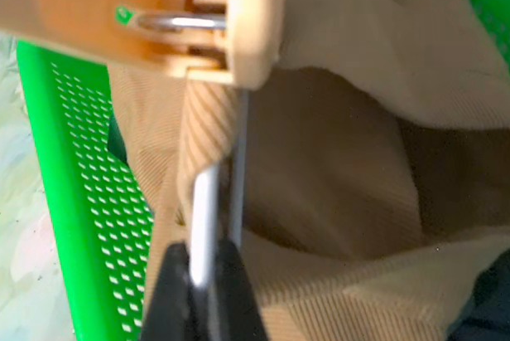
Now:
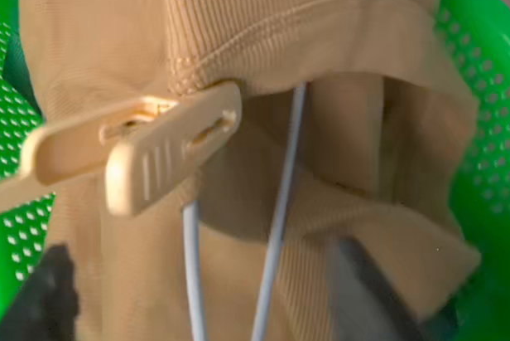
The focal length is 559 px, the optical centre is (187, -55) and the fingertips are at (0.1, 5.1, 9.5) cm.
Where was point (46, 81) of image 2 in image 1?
[135, 146]
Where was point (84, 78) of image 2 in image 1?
[163, 141]
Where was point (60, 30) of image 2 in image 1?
[143, 97]
